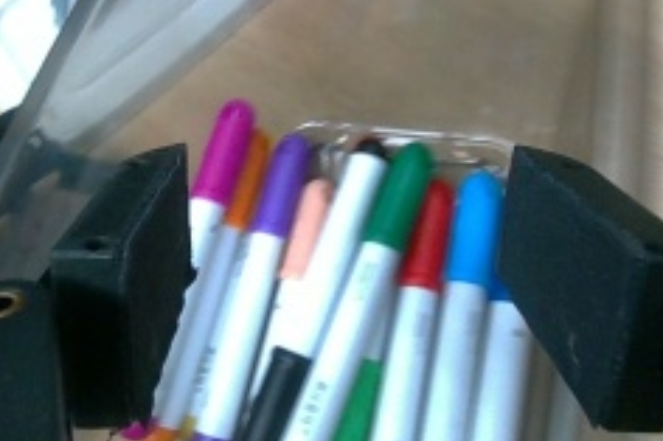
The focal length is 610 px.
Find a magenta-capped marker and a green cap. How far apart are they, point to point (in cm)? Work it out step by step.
Magenta-capped marker: pixel (231, 136), depth ≈ 25.2 cm
Green cap: pixel (408, 175), depth ≈ 24.0 cm
Difference in the image plane ≈ 7.2 cm
Depth difference = 25.2 - 24.0 = 1.2 cm
Straight-line distance = √(difference in the image plane² + depth difference²) = √(7.2² + 1.2²) = 7.3 cm
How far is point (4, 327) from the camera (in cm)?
6.6
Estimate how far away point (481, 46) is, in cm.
29.2
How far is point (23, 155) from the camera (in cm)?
18.0
